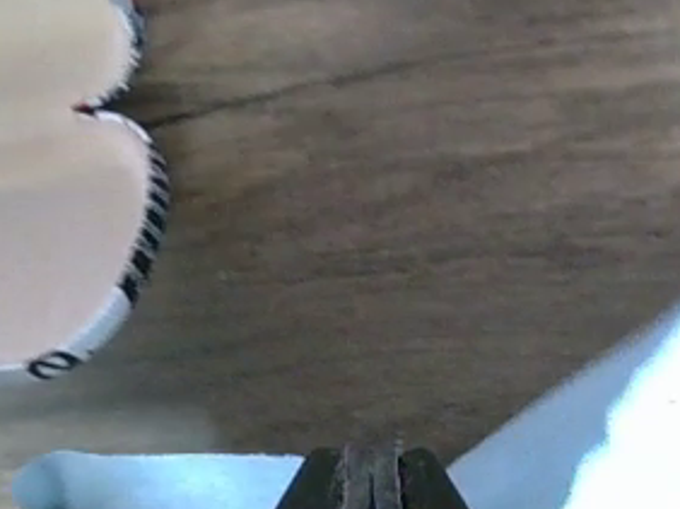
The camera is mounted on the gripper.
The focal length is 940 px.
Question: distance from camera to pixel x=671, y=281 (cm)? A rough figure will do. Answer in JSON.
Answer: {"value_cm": 18}

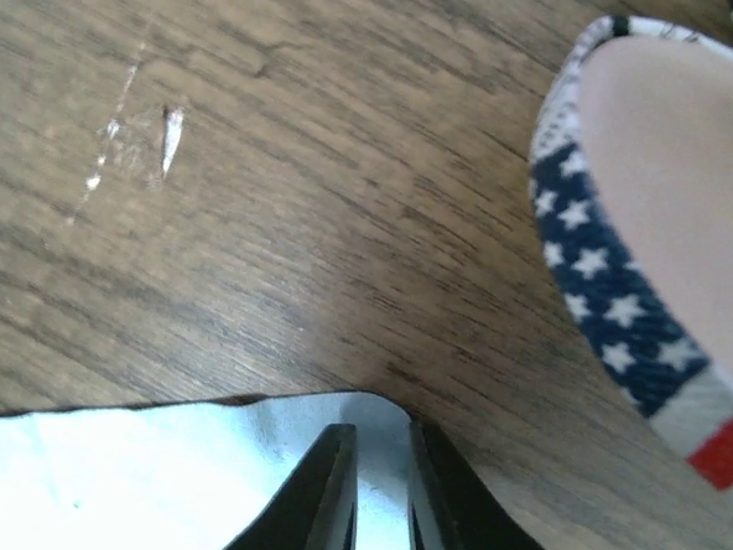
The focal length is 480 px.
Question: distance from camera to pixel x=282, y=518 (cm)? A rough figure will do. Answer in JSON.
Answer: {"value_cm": 6}

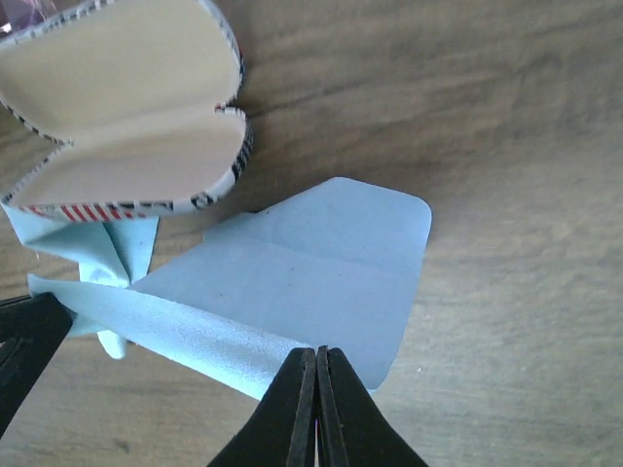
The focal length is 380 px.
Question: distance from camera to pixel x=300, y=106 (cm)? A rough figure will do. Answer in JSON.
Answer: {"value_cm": 18}

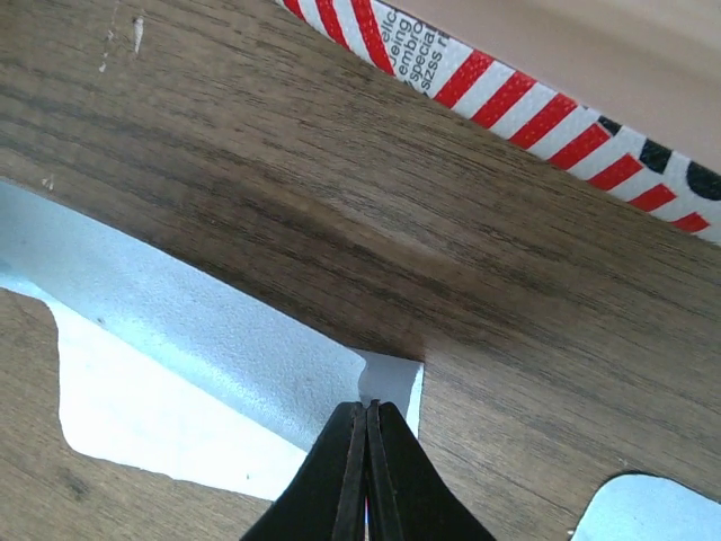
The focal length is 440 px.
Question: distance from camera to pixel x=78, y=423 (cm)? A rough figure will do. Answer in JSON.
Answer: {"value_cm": 17}

